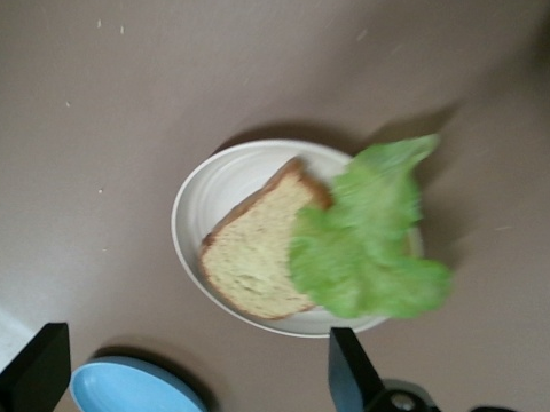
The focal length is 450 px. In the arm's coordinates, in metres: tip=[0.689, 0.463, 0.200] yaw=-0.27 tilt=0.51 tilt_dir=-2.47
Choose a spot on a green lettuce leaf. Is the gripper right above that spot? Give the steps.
Green lettuce leaf: pixel (351, 261)
Where the gripper would land: (293, 140)
Error right in the image ≈ 0.050 m
Error up in the image ≈ -0.080 m
Image right, in the arm's axes = (cos(yaw), sin(yaw)) = (cos(-0.27), sin(-0.27)) = (0.964, -0.267)
Image up, in the arm's axes = (-sin(yaw), cos(yaw)) = (0.267, 0.964)
Move = error right × image right + error up × image up = 0.050 × (0.964, -0.267) + (-0.080) × (0.267, 0.964) = (0.027, -0.090) m
Goal = tip + move = (0.689, 0.463) + (0.027, -0.090) = (0.716, 0.373) m
Length of the move = √(0.027² + (-0.090)²) = 0.094 m
Lined up (within 0.02 m)? 0.094 ≥ 0.02, so no
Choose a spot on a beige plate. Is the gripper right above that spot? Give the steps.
Beige plate: pixel (236, 172)
Where the gripper would land: (293, 140)
Error right in the image ≈ -0.047 m
Error up in the image ≈ -0.041 m
Image right, in the arm's axes = (cos(yaw), sin(yaw)) = (cos(-0.27), sin(-0.27)) = (0.964, -0.267)
Image up, in the arm's axes = (-sin(yaw), cos(yaw)) = (0.267, 0.964)
Move = error right × image right + error up × image up = -0.047 × (0.964, -0.267) + (-0.041) × (0.267, 0.964) = (-0.056, -0.027) m
Goal = tip + move = (0.689, 0.463) + (-0.056, -0.027) = (0.633, 0.436) m
Length of the move = √((-0.056)² + (-0.027)²) = 0.062 m
Lined up (within 0.02 m)? 0.062 ≥ 0.02, so no
